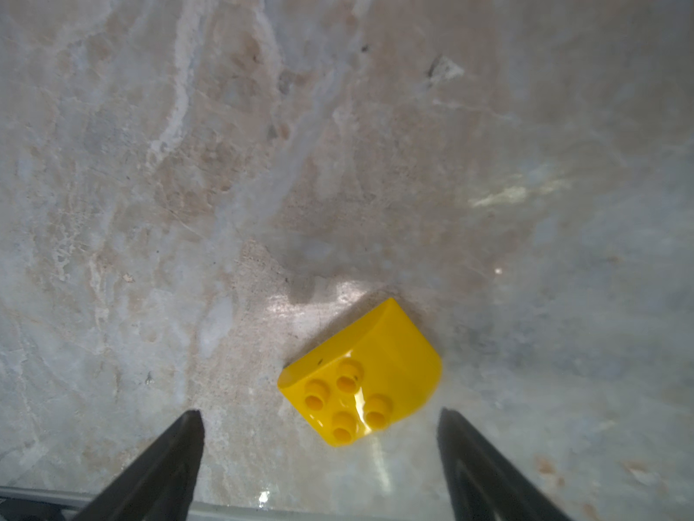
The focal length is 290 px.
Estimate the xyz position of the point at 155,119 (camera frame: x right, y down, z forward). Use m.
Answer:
(-0.073, -0.050, 0.104)

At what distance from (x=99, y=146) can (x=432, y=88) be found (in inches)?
5.09

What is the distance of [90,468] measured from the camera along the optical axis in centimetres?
20.6

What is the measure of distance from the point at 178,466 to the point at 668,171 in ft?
0.487

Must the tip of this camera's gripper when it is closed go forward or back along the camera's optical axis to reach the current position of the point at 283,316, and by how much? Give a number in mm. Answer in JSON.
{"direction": "forward", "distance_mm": 29}

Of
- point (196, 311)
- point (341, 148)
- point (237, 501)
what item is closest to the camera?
point (341, 148)

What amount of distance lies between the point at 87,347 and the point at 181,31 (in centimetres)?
16.6

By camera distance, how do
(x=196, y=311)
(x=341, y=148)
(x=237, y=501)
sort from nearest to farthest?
(x=341, y=148) < (x=196, y=311) < (x=237, y=501)

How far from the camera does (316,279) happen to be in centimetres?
11.3

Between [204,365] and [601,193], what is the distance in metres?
0.168

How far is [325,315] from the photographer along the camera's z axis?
118 millimetres

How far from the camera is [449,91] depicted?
0.086 m

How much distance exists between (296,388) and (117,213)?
0.106 metres

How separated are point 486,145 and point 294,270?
0.246 ft

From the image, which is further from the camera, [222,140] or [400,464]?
[400,464]

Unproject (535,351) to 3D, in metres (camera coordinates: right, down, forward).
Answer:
(0.065, 0.030, 0.108)

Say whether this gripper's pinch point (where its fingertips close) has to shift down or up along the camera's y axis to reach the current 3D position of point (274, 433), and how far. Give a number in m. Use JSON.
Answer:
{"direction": "down", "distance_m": 0.034}

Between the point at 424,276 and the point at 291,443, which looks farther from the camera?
the point at 291,443

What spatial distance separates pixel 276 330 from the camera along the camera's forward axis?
0.126m

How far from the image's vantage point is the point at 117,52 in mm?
98

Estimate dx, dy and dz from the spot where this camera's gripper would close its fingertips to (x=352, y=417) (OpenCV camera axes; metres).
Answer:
(0.011, 0.003, 0.013)

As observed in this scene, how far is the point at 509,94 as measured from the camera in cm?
8.4

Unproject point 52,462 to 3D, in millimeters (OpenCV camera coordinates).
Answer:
(-241, 155, 217)

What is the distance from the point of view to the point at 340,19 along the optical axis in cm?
8.4

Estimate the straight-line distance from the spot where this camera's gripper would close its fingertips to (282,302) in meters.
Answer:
0.047

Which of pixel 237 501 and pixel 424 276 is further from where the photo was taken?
pixel 237 501

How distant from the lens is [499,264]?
0.100 meters
